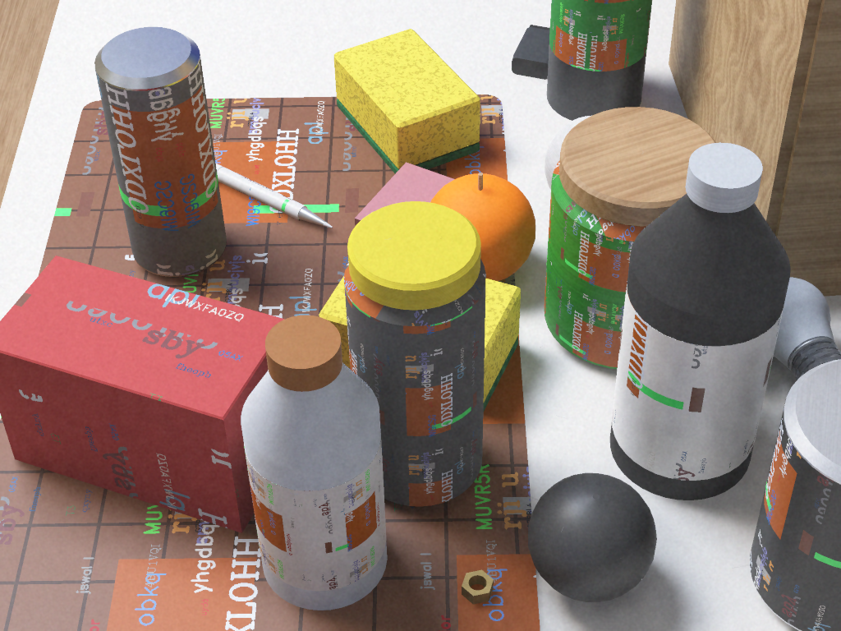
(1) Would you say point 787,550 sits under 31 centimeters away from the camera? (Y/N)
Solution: N
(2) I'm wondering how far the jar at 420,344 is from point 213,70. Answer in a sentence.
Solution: Taking depth into account, point 213,70 and the jar at 420,344 are 40.8 centimeters apart.
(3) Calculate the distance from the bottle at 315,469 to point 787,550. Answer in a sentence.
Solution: Going straight from the bottle at 315,469 to point 787,550 covers 20.3 centimeters.
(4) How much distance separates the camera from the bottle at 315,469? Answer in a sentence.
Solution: The depth of the bottle at 315,469 is 59.9 centimeters.
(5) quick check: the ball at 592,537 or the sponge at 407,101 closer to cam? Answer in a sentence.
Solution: Weighing the ball at 592,537 against the sponge at 407,101 for camera distance, the nearer is the ball.
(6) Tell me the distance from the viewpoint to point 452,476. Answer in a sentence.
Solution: The picture puts point 452,476 at a depth of 69.2 centimeters.
